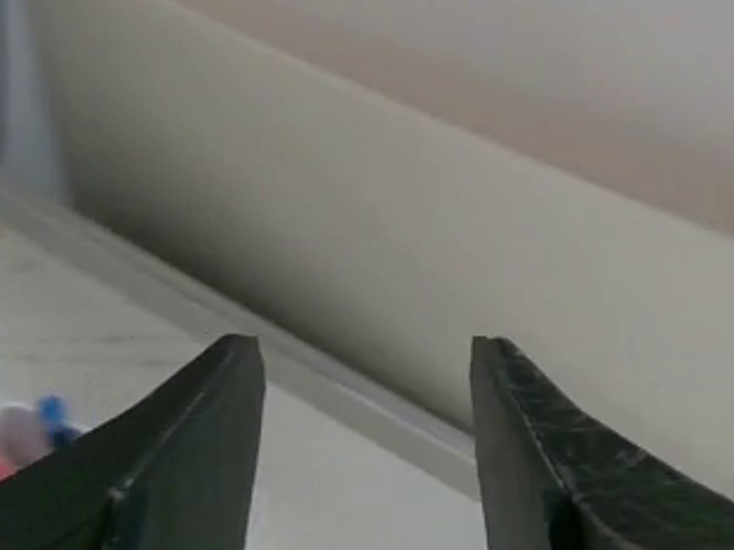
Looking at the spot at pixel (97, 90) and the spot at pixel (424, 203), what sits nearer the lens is the spot at pixel (424, 203).
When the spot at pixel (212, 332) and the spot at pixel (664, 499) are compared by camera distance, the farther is the spot at pixel (212, 332).
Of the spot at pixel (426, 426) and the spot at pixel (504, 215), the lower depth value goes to the spot at pixel (504, 215).
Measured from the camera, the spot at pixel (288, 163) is 54.7 centimetres away.
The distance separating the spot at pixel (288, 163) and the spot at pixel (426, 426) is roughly 19.0 centimetres.
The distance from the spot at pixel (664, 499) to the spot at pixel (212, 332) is 51.8 centimetres.
